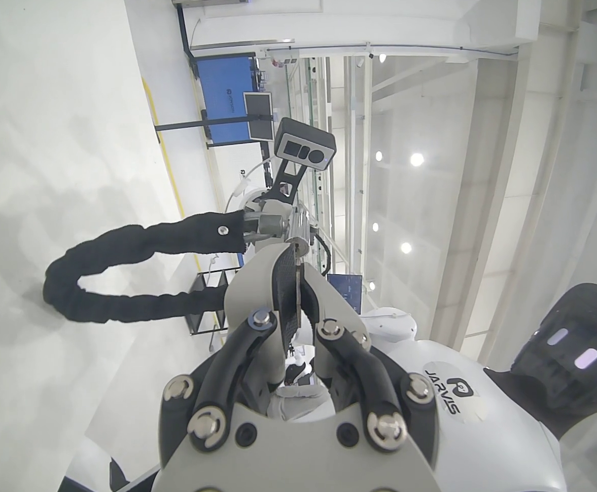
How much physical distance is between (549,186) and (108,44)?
4.480 meters

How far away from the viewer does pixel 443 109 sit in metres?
3.724

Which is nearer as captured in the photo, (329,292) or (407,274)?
(329,292)

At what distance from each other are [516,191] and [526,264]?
111.2 centimetres

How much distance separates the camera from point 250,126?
2.231 m

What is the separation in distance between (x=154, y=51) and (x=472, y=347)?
241.12 inches

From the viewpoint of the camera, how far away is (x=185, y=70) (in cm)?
331.9

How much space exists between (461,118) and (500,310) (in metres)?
3.050

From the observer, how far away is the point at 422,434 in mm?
59

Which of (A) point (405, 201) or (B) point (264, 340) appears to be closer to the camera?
(B) point (264, 340)

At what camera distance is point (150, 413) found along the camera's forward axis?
1.818m

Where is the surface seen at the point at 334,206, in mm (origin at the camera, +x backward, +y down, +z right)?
(-5565, -879, 817)

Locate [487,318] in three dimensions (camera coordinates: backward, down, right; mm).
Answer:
(-3862, 1192, 3141)

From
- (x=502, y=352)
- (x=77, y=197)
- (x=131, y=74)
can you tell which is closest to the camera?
(x=77, y=197)

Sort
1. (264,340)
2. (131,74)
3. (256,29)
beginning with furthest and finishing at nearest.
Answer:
1. (256,29)
2. (131,74)
3. (264,340)

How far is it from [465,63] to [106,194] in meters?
4.783

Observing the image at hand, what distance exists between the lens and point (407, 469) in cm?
4.9

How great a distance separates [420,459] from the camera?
51mm

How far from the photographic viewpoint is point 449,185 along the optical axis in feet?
12.551

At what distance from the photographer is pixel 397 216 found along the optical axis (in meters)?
4.634

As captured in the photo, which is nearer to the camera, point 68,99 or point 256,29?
point 68,99

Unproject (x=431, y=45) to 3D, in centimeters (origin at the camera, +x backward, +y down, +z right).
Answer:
(-328.1, -274.3, 181.3)

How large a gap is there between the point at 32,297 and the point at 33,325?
0.026 metres
